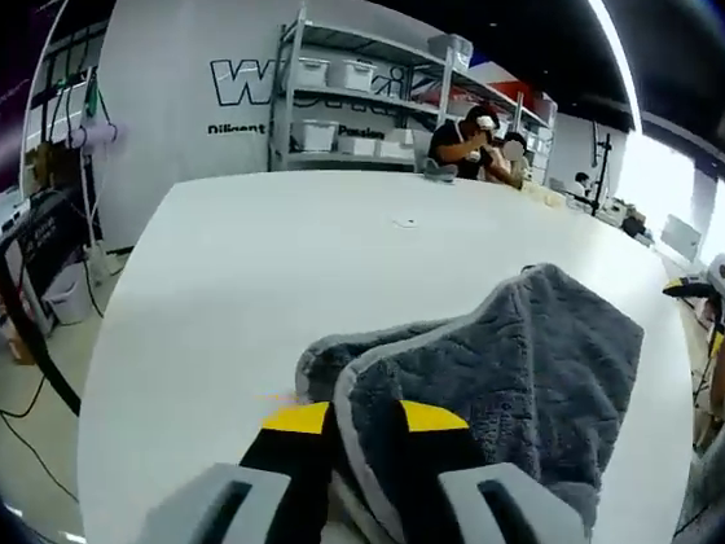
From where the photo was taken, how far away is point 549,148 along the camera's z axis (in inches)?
146.48

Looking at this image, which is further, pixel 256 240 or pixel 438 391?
pixel 256 240

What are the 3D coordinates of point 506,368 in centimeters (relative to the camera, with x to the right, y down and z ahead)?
(9.0, 6.1, 14.7)

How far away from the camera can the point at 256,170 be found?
226.7 centimetres

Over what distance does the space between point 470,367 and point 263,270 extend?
24.1 cm

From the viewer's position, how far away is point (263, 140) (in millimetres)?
2176

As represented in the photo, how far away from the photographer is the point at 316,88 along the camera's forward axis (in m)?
1.663

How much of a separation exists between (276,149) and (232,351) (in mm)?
2312

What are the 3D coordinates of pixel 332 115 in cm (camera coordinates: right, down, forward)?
(-31.4, -153.2, 236.6)

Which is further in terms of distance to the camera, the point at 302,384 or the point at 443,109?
the point at 443,109

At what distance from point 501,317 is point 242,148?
99.59 inches

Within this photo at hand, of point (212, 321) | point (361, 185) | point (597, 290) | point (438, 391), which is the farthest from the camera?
point (361, 185)

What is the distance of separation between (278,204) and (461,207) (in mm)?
463

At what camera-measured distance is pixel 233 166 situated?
6.986ft

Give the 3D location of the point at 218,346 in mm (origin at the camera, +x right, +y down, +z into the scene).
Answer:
(-115, 58, 189)

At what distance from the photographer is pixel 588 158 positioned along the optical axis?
3.495 meters

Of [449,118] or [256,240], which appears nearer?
[256,240]

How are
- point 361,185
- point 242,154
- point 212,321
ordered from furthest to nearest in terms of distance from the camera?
point 242,154, point 361,185, point 212,321

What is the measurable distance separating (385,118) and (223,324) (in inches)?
117.74

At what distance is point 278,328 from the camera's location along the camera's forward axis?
219 mm

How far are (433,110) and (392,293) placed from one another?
8.331ft

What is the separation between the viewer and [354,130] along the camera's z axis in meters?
2.551

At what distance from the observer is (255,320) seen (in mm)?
223
